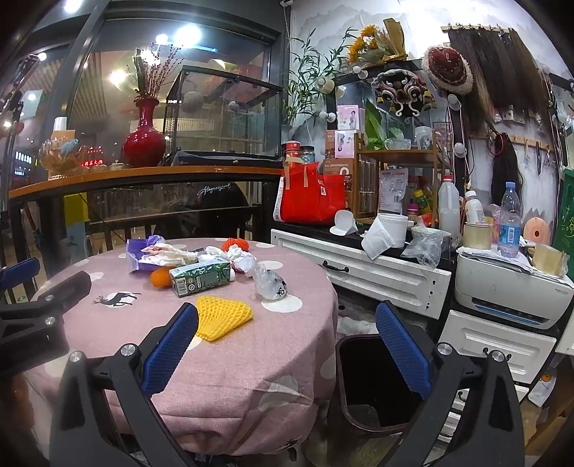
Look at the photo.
From the lens, point (137, 341) is about 9.0 inches away.
Measured from the camera, point (217, 184) is 61.6 inches away.
In the depth comparison of point (361, 339) and point (234, 128), the closer one is point (361, 339).
A string stretched from point (243, 170) to point (361, 339) would measure 30.3 inches.
The photo places point (243, 170) at a depth of 34.8 inches.
From the lens, point (325, 279) is about 18.8 inches away.
